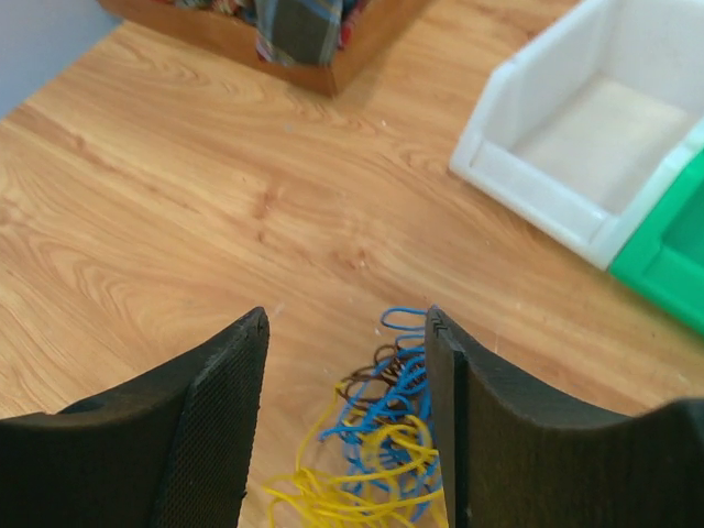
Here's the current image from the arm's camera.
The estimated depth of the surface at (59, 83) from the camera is 49.9 cm.
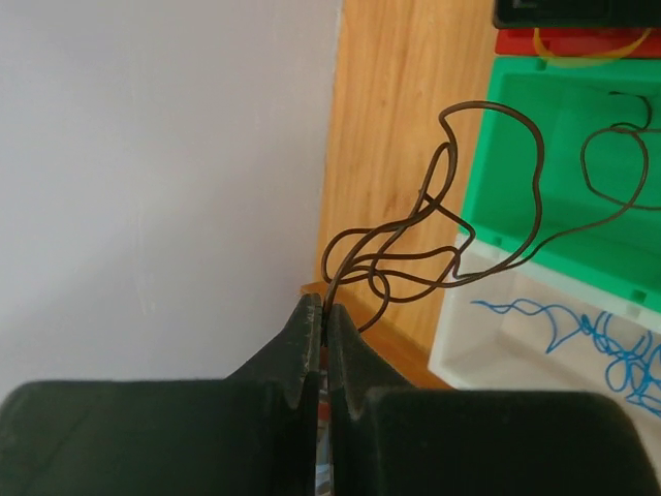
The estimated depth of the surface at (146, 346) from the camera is 53.9 cm.
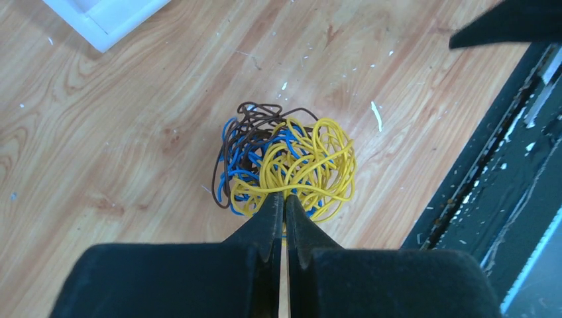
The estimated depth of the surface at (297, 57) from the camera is 29.7 cm.
